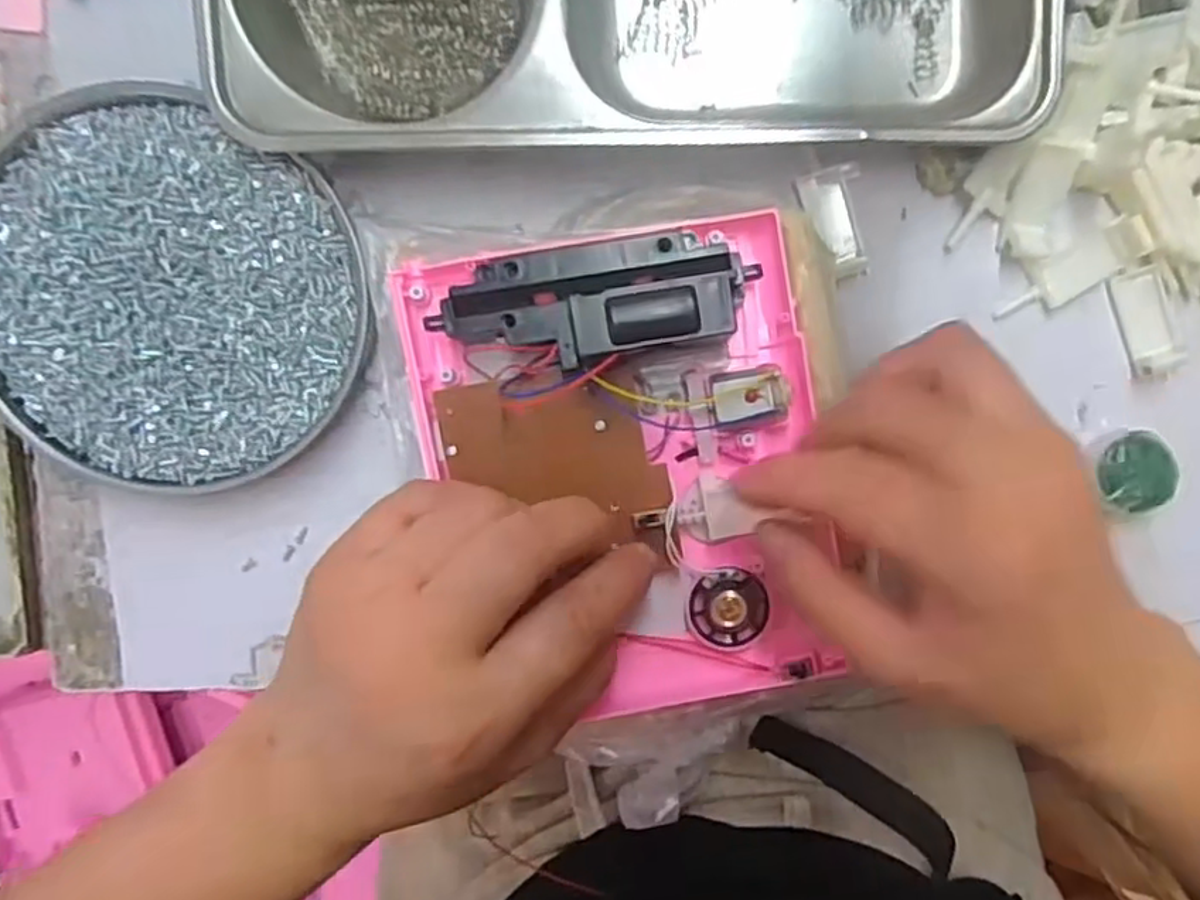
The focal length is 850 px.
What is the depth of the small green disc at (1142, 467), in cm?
33.5
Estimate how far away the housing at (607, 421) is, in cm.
28.4
